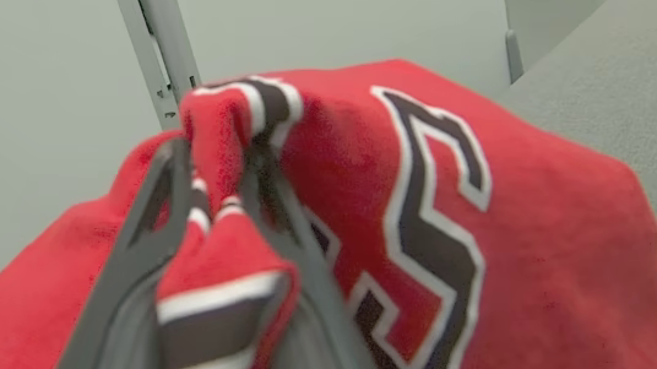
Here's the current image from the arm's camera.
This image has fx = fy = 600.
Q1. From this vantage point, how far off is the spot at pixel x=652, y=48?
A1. About 795 millimetres.

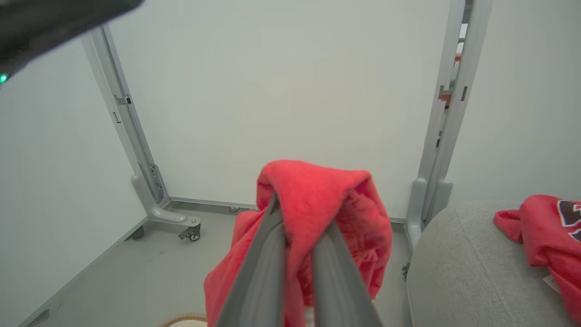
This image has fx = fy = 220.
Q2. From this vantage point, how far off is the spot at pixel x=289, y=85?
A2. About 601 millimetres.

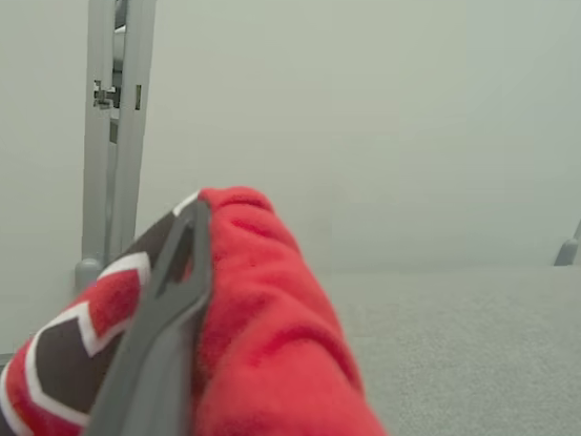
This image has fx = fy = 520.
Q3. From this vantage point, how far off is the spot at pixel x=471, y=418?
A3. About 379 millimetres.

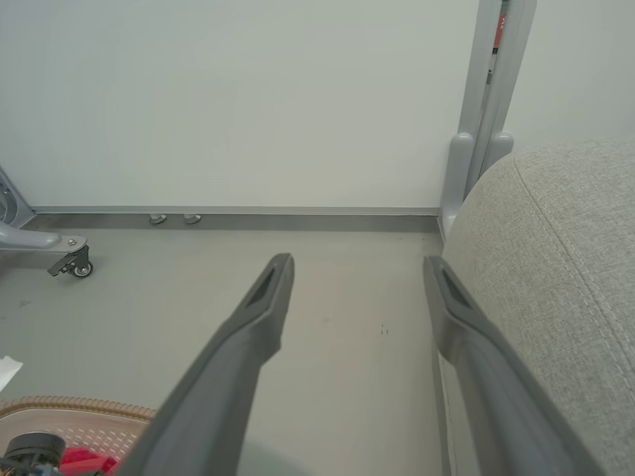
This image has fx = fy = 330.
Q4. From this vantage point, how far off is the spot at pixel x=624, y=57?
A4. About 407 millimetres.

